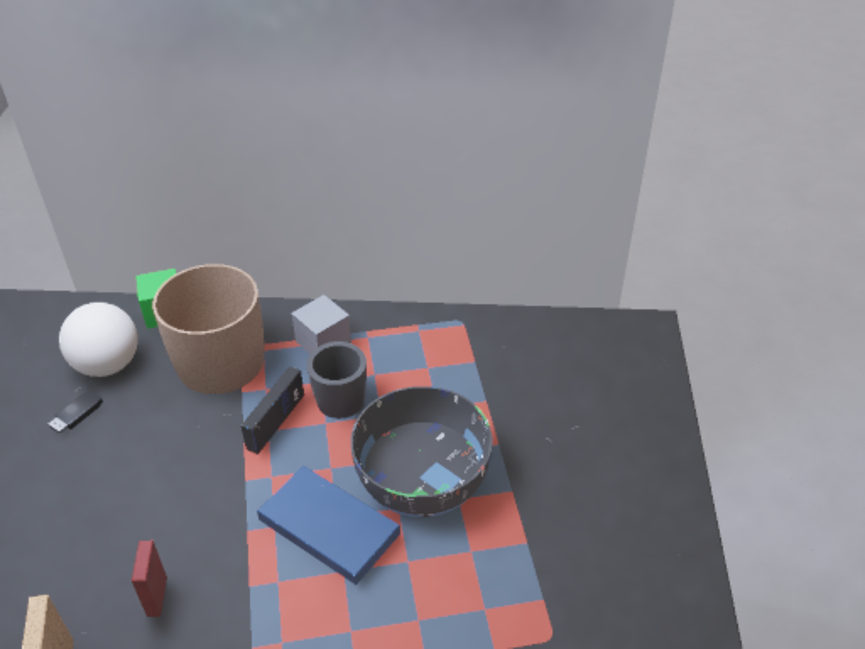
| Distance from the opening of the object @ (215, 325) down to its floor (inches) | 2.9 |
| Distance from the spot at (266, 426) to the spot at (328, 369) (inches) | 3.0 |
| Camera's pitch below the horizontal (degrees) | 44 |
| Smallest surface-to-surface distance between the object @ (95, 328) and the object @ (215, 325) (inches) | 1.0 |
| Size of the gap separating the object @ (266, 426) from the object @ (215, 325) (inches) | 1.4 |
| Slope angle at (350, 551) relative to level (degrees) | 0 |
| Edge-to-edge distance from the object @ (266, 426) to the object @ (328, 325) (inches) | 1.6 |
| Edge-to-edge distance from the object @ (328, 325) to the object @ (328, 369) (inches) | 1.0 |
